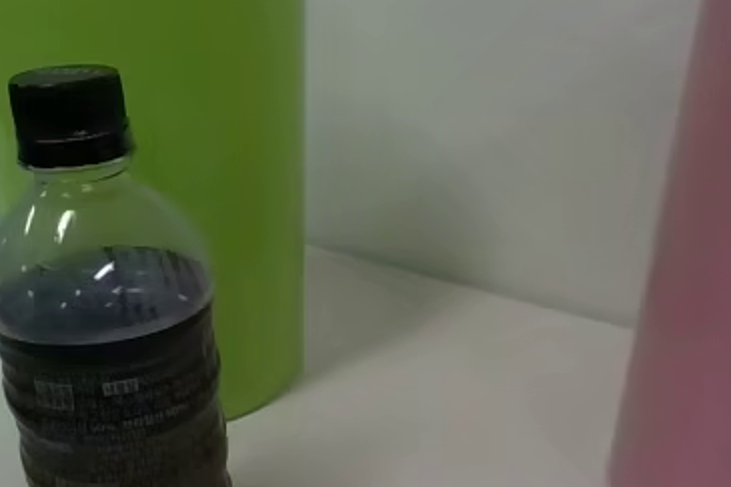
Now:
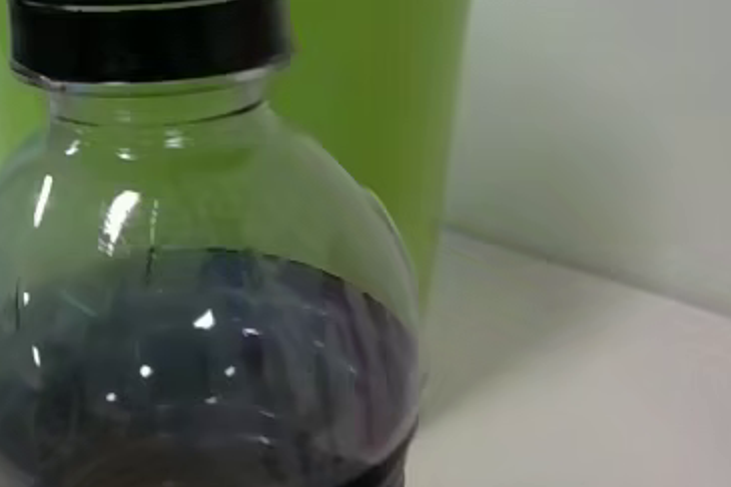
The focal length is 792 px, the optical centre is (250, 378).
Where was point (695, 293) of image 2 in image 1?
[518, 290]
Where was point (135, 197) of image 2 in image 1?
[70, 213]
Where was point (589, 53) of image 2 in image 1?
[426, 120]
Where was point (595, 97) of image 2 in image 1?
[434, 151]
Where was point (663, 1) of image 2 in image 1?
[468, 83]
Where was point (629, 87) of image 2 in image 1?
[455, 143]
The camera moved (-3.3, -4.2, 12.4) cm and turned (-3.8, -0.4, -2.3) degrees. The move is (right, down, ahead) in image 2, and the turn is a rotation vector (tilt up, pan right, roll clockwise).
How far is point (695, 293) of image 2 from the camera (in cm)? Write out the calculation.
Same point in image 1: (518, 290)
Lens distortion: small
Without the rotation = (518, 290) rotated by (3.8, 0.4, 2.3) degrees = (531, 247)
Shift in x = 531 − 695 = -164 px
Pixels from centre = 531 − 250 = 281 px
Depth = (focal length × move right − pixels from centre × move ahead) ÷ shift = (792 × (-3.3) − 281 × 12.4) ÷ (-164) = (-2613.6 − 3484.4) ÷ (-164) = -6098 ÷ (-164) = 37.2 cm
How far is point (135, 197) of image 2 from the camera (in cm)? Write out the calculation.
Same point in image 1: (70, 213)
Lens distortion: small
Without the rotation = (70, 213) rotated by (3.8, 0.4, 2.3) degrees = (81, 151)
Shift in x = 81 − 135 = -54 px
Pixels from centre = 81 − 250 = -169 px
Depth = (focal length × move right − pixels from centre × move ahead) ÷ shift = (792 × (-3.3) − (-169) × 12.4) ÷ (-54) = (-2613.6 − (-2095.6)) ÷ (-54) = -518 ÷ (-54) = 9.6 cm
